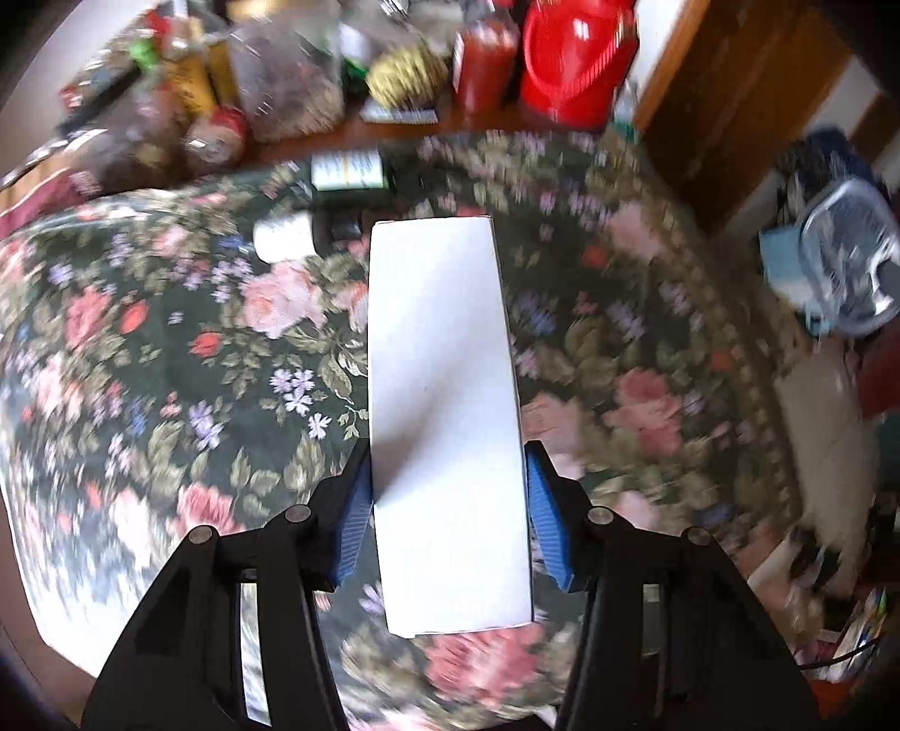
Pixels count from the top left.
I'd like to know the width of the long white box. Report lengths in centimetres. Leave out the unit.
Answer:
4.9
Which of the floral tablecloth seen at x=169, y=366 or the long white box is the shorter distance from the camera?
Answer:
long white box
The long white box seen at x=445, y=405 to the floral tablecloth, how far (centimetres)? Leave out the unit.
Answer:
18.2
